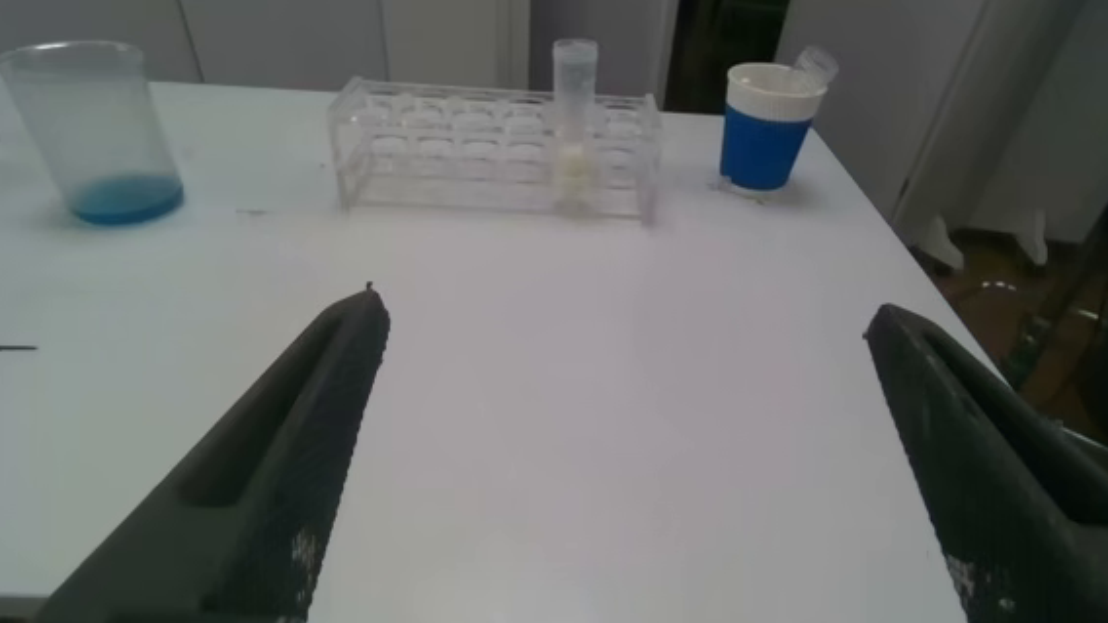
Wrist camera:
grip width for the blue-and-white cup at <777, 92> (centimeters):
6.5
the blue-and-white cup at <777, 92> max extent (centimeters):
10.0
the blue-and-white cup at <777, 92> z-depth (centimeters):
51.7
